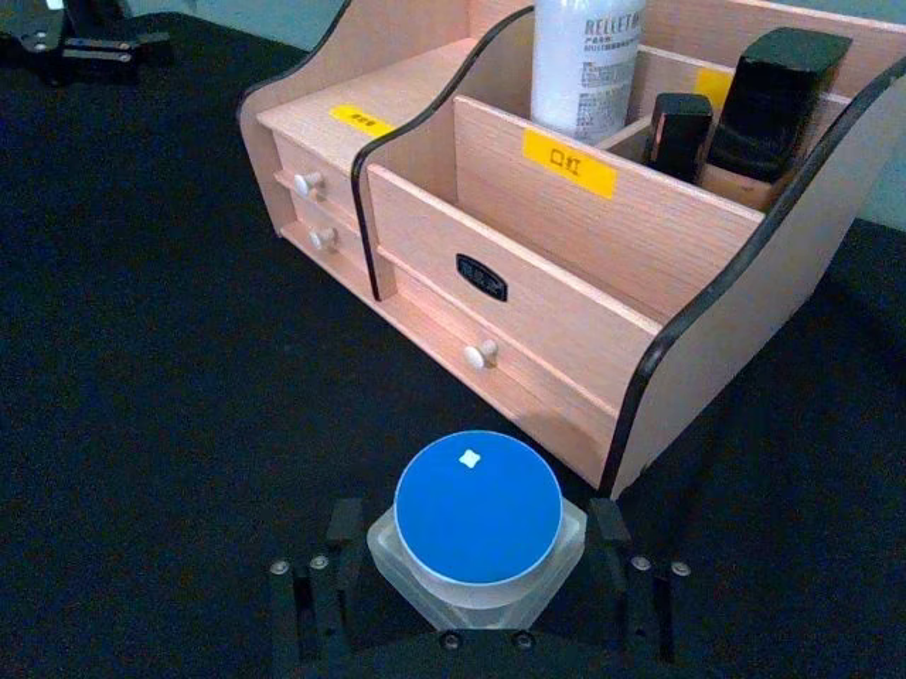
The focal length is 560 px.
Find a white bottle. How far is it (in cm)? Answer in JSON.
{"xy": [586, 38], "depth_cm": 22.0}
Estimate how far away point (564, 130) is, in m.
0.252
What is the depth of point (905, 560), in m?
0.210
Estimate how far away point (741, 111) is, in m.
0.195
